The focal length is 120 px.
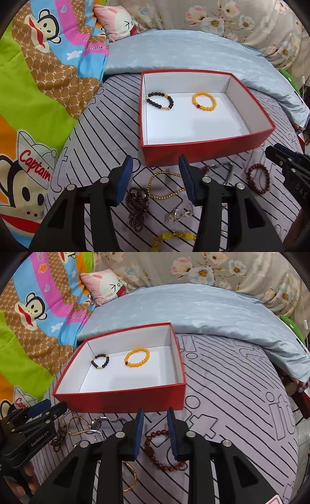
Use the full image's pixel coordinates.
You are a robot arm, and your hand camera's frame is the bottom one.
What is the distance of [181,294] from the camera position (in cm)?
58.3

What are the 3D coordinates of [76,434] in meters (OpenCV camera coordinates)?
(-0.149, 0.098, 0.176)

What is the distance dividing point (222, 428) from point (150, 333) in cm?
24.7

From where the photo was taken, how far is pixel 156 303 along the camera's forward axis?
47.0 centimetres

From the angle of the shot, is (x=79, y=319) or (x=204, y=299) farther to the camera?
(x=204, y=299)

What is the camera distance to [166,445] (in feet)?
0.506

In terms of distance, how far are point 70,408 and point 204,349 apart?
1.068ft

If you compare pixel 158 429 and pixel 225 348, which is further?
pixel 225 348

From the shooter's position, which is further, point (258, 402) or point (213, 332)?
point (213, 332)

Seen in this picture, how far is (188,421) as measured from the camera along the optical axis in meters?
0.171

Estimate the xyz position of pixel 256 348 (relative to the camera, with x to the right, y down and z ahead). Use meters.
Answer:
(0.309, -0.103, 0.261)

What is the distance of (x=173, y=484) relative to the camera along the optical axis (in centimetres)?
11.6

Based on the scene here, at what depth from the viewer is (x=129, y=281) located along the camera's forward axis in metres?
0.783

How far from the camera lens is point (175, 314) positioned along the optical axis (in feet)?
1.157

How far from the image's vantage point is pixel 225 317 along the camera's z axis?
1.081 feet

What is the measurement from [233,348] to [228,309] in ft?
0.989

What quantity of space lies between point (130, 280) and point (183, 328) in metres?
0.942
